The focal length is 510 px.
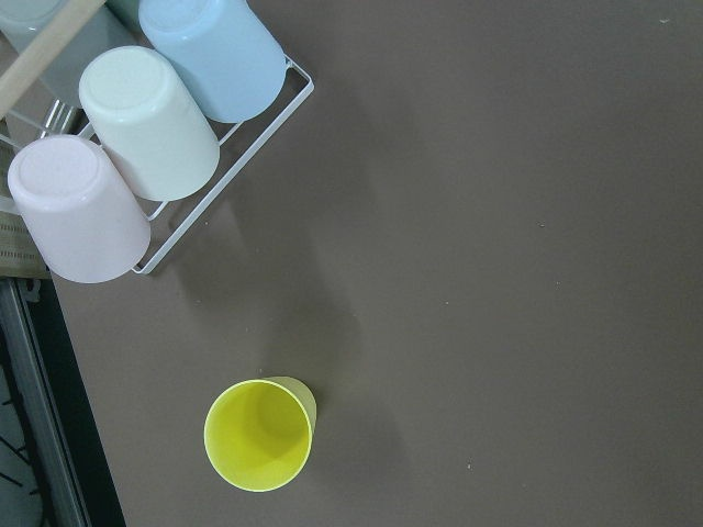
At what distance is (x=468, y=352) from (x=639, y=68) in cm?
27.3

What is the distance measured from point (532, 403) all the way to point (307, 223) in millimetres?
236

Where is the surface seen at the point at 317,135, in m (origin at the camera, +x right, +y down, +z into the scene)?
(-0.029, -0.114, 0.443)

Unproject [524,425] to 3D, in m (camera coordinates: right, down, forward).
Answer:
(0.138, 0.127, 0.408)

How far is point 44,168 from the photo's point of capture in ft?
0.973

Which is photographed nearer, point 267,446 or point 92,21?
point 92,21

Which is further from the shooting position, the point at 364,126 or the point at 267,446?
the point at 364,126

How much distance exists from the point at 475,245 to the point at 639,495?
232mm

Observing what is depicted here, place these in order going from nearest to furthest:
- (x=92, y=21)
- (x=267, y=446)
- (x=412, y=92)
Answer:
(x=92, y=21) < (x=267, y=446) < (x=412, y=92)

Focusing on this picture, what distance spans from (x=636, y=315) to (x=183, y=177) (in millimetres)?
359

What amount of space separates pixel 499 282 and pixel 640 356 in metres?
0.123

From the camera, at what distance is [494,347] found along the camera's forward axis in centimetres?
41.5

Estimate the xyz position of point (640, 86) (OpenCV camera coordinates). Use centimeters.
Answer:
(23.7, -14.8, 41.8)

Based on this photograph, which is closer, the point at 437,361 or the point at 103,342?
the point at 437,361

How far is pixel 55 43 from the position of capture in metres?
0.287

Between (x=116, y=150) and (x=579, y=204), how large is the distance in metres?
0.346

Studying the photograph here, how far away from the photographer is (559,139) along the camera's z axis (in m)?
0.422

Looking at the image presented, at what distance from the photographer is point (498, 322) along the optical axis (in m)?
0.416

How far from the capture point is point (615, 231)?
41.2 centimetres

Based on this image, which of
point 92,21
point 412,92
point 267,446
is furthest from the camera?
point 412,92

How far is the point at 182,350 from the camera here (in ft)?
1.449

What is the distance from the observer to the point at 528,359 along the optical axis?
0.412m

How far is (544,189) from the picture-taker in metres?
0.420
